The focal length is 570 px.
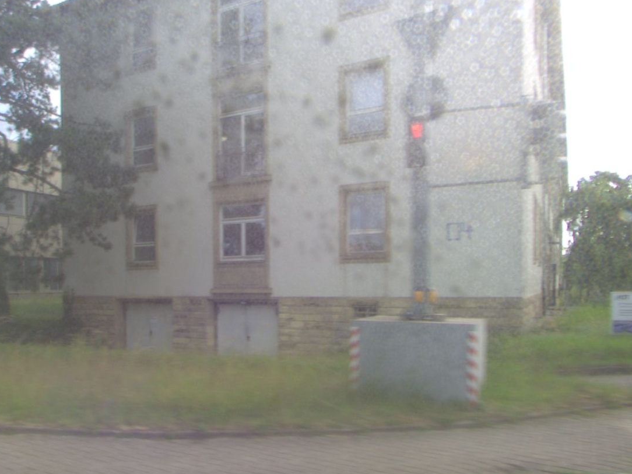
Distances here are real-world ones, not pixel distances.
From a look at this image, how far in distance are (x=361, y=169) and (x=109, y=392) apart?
40.3ft

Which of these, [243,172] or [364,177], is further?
[243,172]

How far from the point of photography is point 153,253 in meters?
22.1

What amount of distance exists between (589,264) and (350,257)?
2092cm

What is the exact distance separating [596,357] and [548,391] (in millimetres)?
5666

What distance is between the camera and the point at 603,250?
34.8 meters

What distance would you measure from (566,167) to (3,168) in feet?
43.3

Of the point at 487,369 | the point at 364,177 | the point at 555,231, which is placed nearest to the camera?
the point at 487,369

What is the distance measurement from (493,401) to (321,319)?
36.0 ft

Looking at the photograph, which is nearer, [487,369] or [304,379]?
[304,379]

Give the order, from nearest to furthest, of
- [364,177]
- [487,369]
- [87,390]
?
[87,390]
[487,369]
[364,177]

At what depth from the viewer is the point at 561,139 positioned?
23.6 ft

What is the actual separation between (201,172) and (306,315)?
6.11m

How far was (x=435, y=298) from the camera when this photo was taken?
7.40m

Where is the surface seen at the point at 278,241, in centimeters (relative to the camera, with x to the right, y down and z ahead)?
(-123, 12, 1843)

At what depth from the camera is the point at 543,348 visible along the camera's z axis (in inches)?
515

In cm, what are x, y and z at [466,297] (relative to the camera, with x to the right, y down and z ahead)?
(398, 160, 1618)

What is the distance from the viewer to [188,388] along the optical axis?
650 centimetres

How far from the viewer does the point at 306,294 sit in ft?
58.9

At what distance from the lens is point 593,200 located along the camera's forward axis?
31717 mm

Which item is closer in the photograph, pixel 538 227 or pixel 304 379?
pixel 304 379

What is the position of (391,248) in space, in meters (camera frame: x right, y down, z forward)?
(2.10, 0.32, 17.03)

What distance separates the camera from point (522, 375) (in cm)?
801
